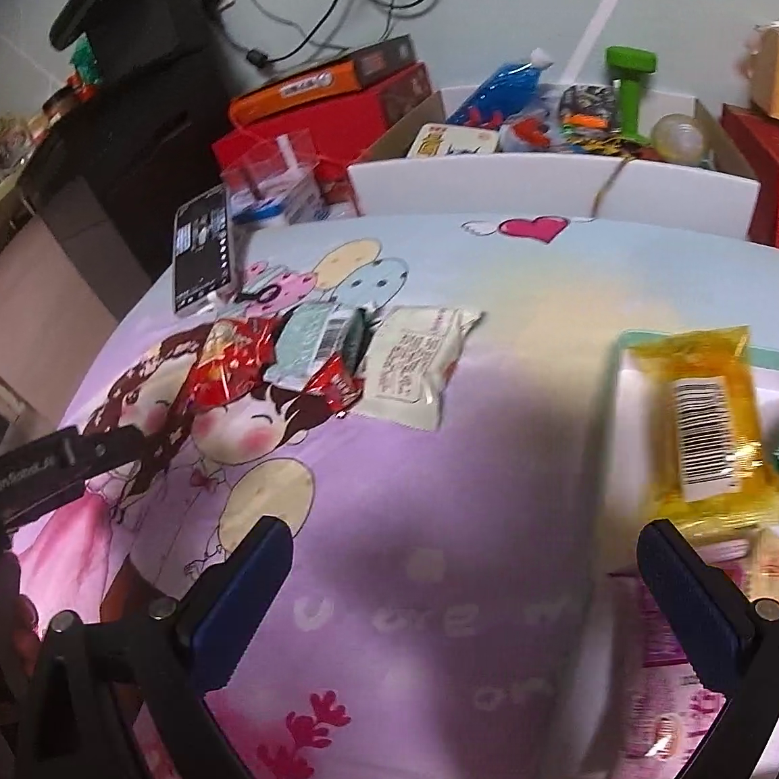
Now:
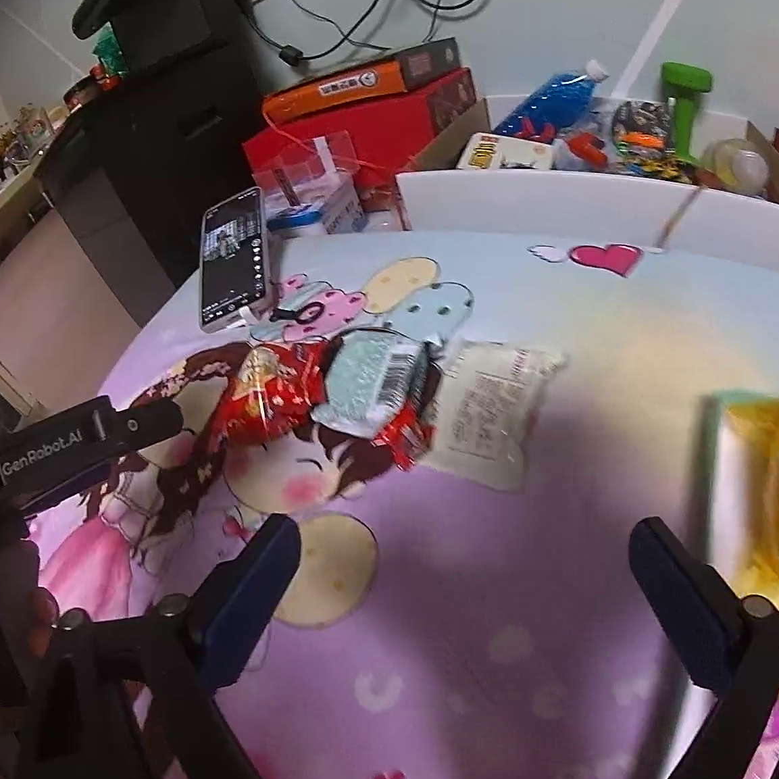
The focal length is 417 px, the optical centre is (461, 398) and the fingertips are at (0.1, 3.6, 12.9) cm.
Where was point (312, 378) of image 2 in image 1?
[264, 344]
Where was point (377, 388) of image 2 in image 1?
[316, 348]
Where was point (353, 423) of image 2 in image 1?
[296, 379]
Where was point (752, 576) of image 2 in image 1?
[658, 503]
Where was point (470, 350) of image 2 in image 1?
[398, 313]
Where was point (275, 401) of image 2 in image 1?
[232, 365]
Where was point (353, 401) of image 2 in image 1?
[296, 360]
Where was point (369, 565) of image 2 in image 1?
[307, 500]
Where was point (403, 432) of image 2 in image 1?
[334, 382]
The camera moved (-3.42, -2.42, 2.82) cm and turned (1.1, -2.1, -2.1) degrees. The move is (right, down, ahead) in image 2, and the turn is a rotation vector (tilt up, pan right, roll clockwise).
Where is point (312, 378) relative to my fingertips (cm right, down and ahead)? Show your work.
Match in image 1: (264, 344)
Lens distortion: too large to triangulate
Estimated depth ~ 23.2 cm
Right of the camera ~ -8.7 cm
Down from the camera ~ -1.2 cm
Offset = (right, down, depth) - fingertips = (-8.7, -1.2, 23.2) - (0.1, 3.6, 12.9) = (-8.8, -4.8, 10.3) cm
Between the fingers? no
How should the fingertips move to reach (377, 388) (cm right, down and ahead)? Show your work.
Match in image 1: (316, 348)
Lens distortion: too large to triangulate
Estimated depth ~ 22.2 cm
Right of the camera = (x - centre x) * depth / focal length = (377 - 461) * 22.2 / 417 = -4.5 cm
Down from the camera = (y - centre y) * depth / focal length = (388 - 398) * 22.2 / 417 = -0.5 cm
Offset = (right, down, depth) - fingertips = (-4.5, -0.5, 22.2) - (0.1, 3.6, 12.9) = (-4.6, -4.1, 9.3) cm
Between the fingers? no
